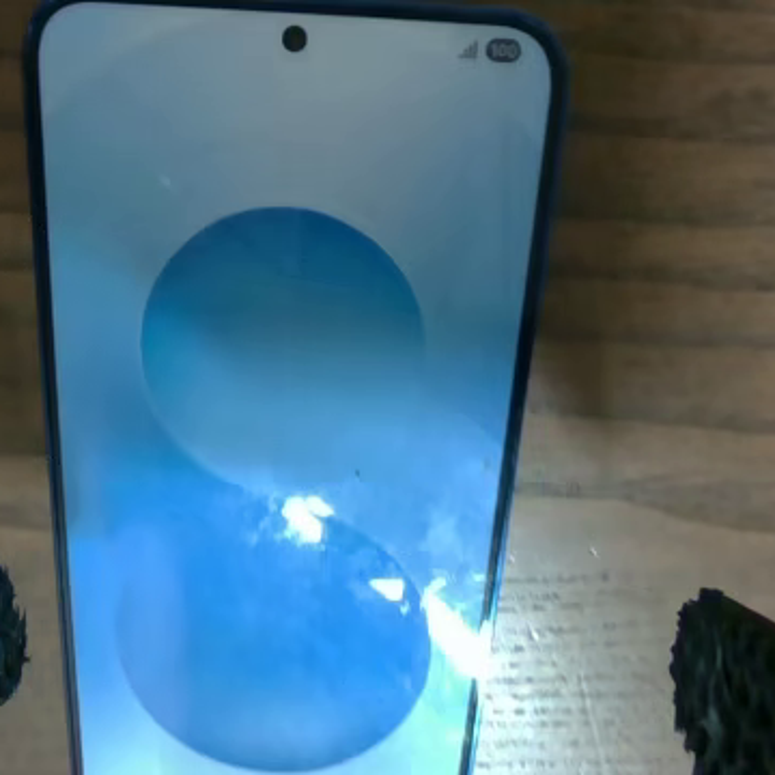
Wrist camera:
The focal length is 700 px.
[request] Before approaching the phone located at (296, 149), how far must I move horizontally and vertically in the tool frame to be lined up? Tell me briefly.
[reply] Shift 0.006 m to the left and 0.059 m up.
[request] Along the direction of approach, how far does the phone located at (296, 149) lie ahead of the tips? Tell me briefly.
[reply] Estimated 0.030 m.
